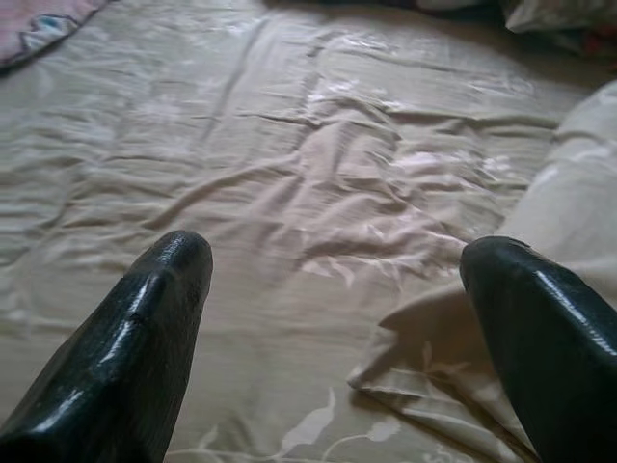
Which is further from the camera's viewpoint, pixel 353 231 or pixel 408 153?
pixel 408 153

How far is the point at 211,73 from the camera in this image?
2.337 feet

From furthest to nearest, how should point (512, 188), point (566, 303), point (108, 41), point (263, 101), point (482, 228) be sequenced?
1. point (108, 41)
2. point (263, 101)
3. point (512, 188)
4. point (482, 228)
5. point (566, 303)

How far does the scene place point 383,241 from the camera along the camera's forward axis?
475mm

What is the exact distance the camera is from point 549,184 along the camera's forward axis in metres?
0.455

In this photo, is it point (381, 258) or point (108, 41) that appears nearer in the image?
point (381, 258)

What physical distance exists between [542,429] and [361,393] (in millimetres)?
303

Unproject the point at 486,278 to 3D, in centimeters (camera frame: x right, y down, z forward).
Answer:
(4.1, 1.1, 9.0)

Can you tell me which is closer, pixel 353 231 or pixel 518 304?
pixel 518 304

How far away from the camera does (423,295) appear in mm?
365

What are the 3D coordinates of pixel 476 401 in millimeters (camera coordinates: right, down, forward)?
(147, 149, 340)

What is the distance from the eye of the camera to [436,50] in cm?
83.8

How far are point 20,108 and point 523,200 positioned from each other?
73.0cm

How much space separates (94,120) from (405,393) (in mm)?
576

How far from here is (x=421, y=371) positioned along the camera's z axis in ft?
1.197

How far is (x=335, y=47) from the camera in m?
0.814

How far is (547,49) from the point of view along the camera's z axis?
877mm

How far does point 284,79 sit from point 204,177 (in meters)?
0.297

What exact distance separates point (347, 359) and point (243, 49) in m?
0.663

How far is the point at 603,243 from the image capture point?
1.171 ft

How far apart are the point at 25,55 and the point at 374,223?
0.662 m

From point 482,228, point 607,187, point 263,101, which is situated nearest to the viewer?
point 607,187

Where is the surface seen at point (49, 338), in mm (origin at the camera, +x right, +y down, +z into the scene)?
(-249, 100, 368)
